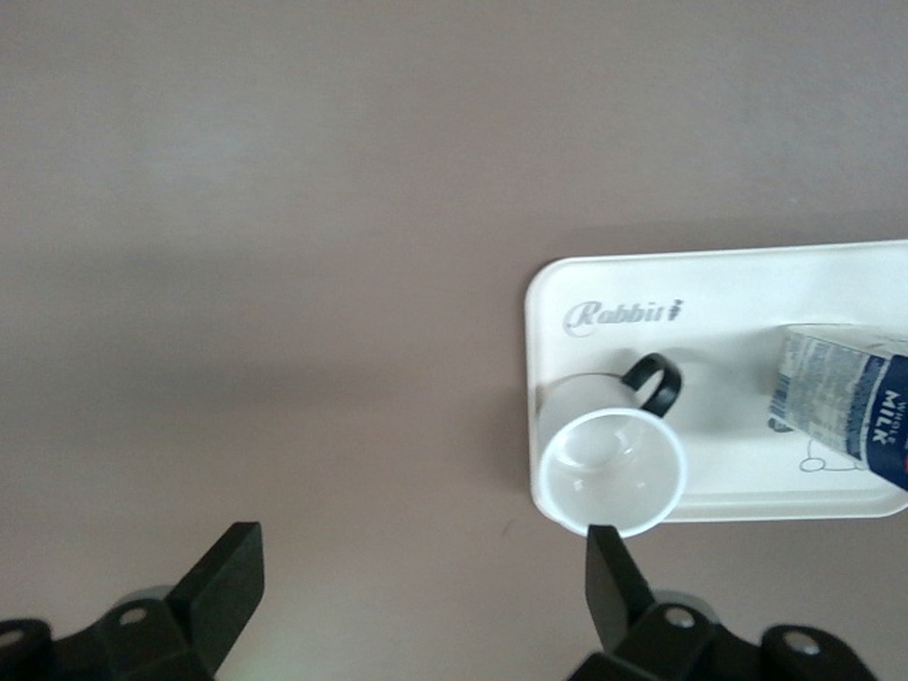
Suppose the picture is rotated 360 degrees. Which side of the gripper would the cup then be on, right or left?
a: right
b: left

a

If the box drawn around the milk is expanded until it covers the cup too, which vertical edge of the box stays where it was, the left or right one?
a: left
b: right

b

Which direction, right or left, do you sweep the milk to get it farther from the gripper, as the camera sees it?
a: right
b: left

a

